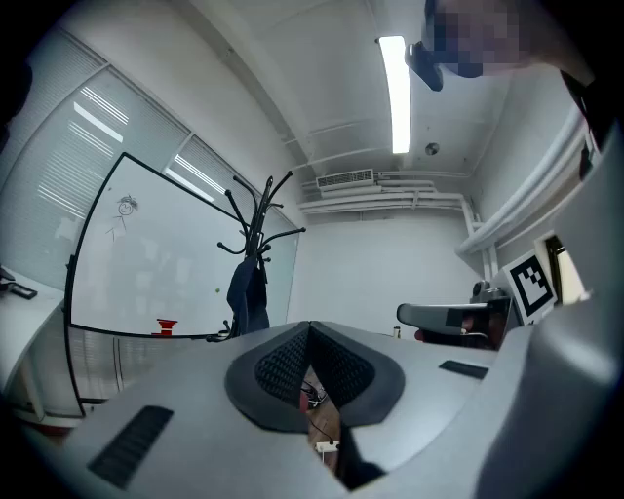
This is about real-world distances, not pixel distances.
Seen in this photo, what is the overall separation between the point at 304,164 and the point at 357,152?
2.679 ft

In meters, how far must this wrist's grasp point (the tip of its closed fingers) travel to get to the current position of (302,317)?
2.56

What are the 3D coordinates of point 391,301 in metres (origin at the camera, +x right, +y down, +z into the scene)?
(1.233, 0.802, 2.003)

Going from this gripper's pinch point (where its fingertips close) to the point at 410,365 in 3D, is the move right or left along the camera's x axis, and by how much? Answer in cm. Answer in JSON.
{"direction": "right", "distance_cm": 3.2}

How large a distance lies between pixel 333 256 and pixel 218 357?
8.567 feet

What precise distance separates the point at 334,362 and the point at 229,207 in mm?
1665

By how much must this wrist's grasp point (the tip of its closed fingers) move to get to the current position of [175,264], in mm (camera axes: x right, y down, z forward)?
(-780, 36, 559)

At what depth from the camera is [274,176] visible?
204.4 centimetres

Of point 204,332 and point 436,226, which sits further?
point 436,226

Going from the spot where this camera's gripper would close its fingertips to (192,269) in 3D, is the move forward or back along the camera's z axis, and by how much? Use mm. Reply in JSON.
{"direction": "forward", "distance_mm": 650}

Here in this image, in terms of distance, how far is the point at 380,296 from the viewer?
209.0 centimetres

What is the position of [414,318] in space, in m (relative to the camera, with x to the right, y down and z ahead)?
(0.120, 0.080, 0.139)

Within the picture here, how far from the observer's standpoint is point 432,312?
4.87 inches

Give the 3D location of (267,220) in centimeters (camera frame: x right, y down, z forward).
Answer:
(-60.3, -40.2, 200.5)

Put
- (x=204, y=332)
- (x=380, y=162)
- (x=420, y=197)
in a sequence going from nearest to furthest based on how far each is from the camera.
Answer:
(x=204, y=332) → (x=420, y=197) → (x=380, y=162)

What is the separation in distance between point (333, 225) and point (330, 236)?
243 millimetres

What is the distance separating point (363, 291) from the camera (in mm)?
2220

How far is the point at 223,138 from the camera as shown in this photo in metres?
1.23

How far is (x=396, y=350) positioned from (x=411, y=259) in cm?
260.2

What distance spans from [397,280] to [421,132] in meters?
2.24

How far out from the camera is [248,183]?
1612 millimetres

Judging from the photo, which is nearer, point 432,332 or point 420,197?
point 432,332

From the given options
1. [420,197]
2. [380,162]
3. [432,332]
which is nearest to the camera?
[432,332]

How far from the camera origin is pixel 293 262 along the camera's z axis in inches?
105.95

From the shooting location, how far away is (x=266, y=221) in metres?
1.98

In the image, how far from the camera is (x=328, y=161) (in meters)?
2.40

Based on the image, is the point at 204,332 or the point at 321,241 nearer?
the point at 204,332
